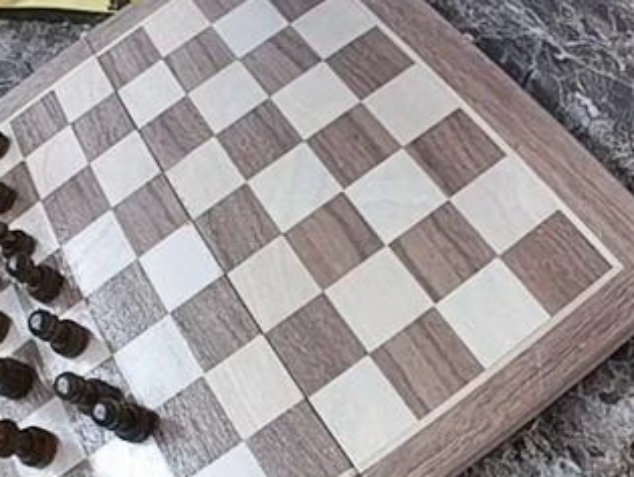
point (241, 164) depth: 29.5 cm
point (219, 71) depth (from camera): 32.0 cm
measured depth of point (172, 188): 29.9 cm
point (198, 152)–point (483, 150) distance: 12.4 cm
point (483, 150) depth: 26.8 cm
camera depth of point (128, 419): 24.7 cm
